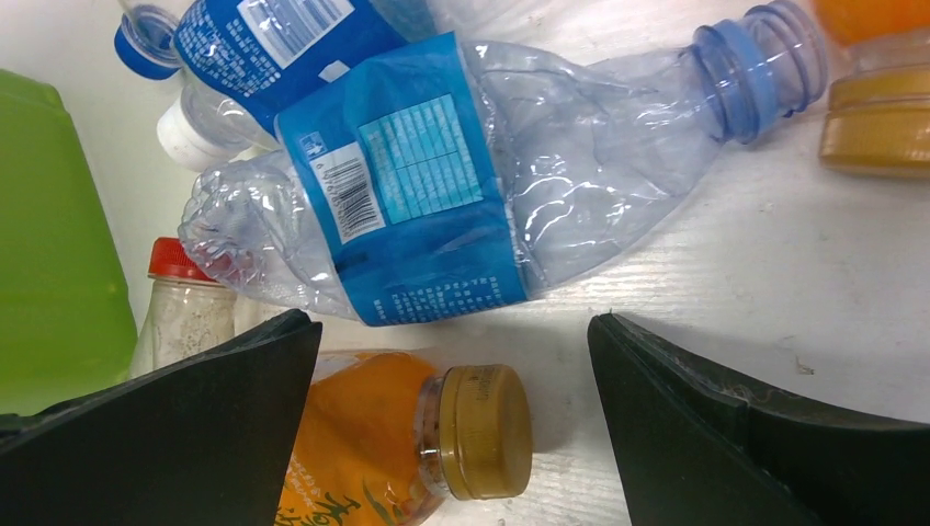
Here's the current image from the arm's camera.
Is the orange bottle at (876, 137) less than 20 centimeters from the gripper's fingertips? Yes
